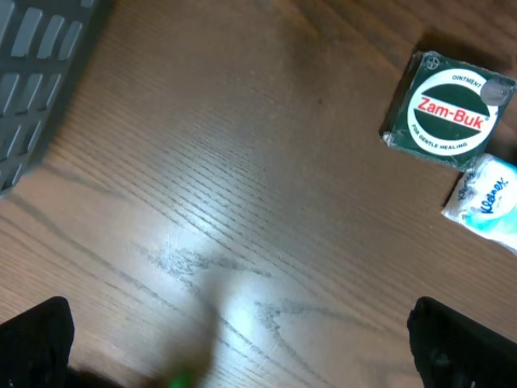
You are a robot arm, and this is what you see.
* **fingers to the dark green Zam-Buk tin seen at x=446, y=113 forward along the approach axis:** 15.8 cm.
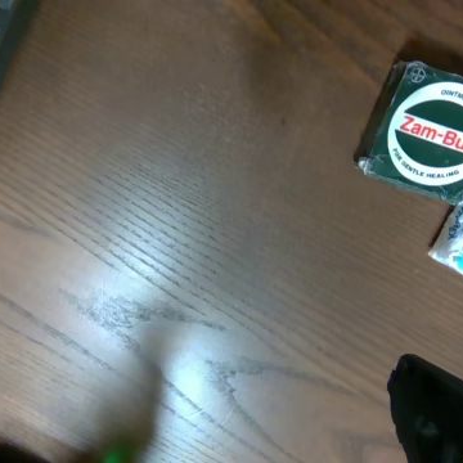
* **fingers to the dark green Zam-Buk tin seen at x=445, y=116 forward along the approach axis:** 16.0 cm.
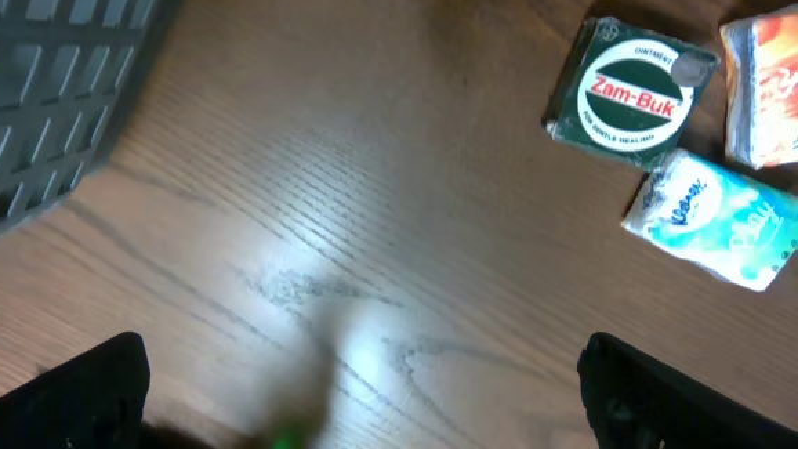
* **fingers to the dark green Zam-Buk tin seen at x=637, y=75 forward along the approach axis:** 16.0 cm.
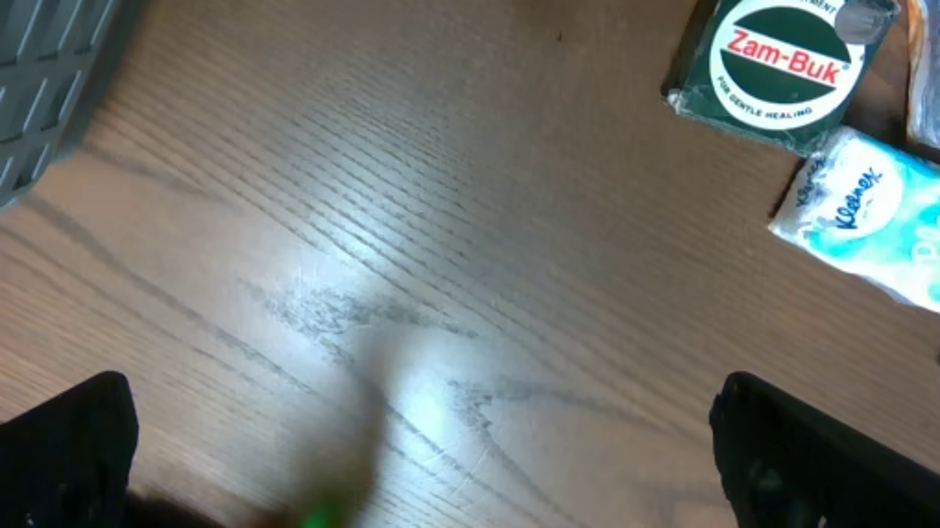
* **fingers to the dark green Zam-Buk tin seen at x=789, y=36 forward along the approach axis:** 16.0 cm.
